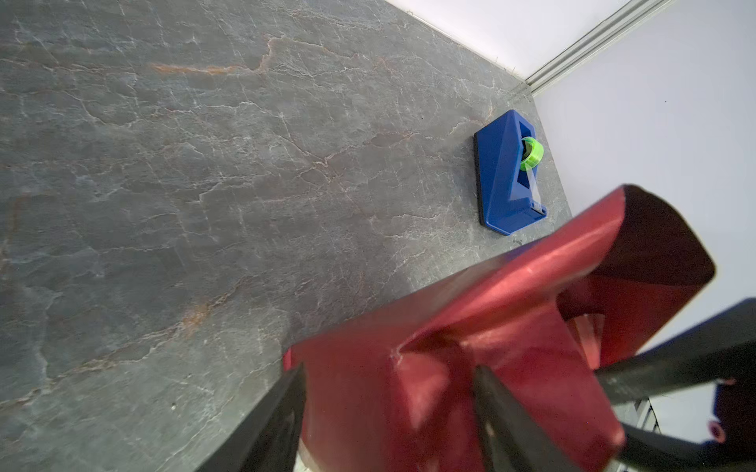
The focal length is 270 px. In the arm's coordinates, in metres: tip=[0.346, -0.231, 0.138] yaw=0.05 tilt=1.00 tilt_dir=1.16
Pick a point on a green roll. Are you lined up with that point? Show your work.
Green roll: at (534, 148)
Going straight down, the gripper lands at: (380, 386)
Error right in the picture: about 0.277 m
Error up in the picture: about 0.244 m
Picture right, in the arm's axes = (cos(yaw), sin(yaw)) = (cos(0.05), sin(0.05)) = (0.999, 0.050)
Picture up, in the arm's axes = (-sin(yaw), cos(yaw)) = (-0.050, 0.999)
Move = error right * picture right + error up * picture up = 0.277 * (0.999, 0.050) + 0.244 * (-0.050, 0.999) = (0.265, 0.258) m
New position = tip + move = (0.346, -0.231) + (0.265, 0.258) = (0.611, 0.027) m
Length of the move = sqrt(0.265^2 + 0.258^2) = 0.370 m
Lined up (within 0.02 m)? 0.370 >= 0.02, so no
